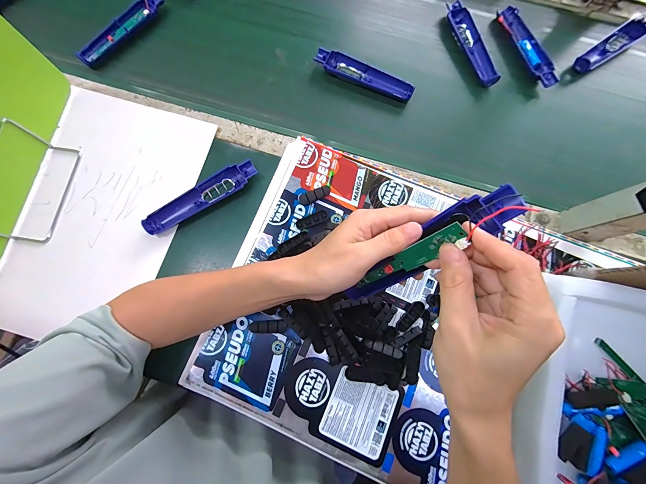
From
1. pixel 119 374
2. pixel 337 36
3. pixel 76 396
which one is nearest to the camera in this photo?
pixel 76 396

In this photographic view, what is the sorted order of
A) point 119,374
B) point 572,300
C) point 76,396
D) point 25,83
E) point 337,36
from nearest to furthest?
point 76,396 → point 119,374 → point 572,300 → point 25,83 → point 337,36

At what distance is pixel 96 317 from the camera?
0.293 meters

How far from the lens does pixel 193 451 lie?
1.063 feet

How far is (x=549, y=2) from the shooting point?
0.541m

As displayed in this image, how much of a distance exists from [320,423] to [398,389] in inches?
4.19

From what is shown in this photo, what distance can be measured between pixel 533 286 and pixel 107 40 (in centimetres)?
67.2

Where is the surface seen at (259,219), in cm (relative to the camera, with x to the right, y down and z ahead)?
(-9.5, -3.3, 42.1)

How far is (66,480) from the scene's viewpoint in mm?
225

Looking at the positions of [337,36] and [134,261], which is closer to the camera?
[134,261]

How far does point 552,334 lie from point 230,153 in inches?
17.14

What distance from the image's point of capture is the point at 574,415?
0.325m

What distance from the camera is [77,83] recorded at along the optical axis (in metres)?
0.462

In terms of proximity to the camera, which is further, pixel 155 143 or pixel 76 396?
pixel 155 143

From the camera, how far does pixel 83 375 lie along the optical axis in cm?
24.8

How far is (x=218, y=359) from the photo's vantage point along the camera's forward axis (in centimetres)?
37.0

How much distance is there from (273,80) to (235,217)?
252mm

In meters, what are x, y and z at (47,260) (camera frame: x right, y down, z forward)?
(-0.391, 0.026, 0.400)

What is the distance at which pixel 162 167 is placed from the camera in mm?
438

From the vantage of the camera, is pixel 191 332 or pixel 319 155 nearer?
pixel 191 332

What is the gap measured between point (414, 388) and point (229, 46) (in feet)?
2.007

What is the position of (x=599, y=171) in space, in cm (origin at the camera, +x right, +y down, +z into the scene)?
(42.7, -11.0, 46.0)

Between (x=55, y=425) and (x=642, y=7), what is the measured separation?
3.374 ft
